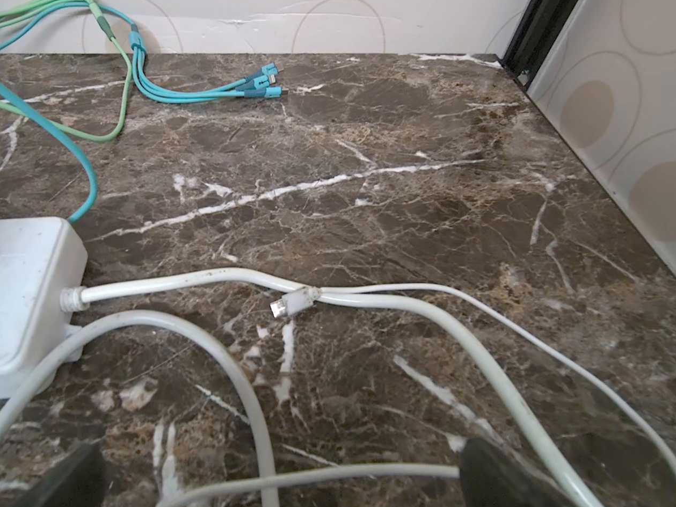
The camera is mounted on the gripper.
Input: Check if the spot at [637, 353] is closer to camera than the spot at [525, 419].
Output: nope
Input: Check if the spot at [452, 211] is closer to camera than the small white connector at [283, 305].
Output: nope
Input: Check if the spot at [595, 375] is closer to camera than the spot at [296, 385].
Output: nope
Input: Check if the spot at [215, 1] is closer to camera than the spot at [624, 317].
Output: nope
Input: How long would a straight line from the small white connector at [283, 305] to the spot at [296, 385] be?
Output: approximately 39 millimetres
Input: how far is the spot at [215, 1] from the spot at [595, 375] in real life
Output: approximately 412 millimetres
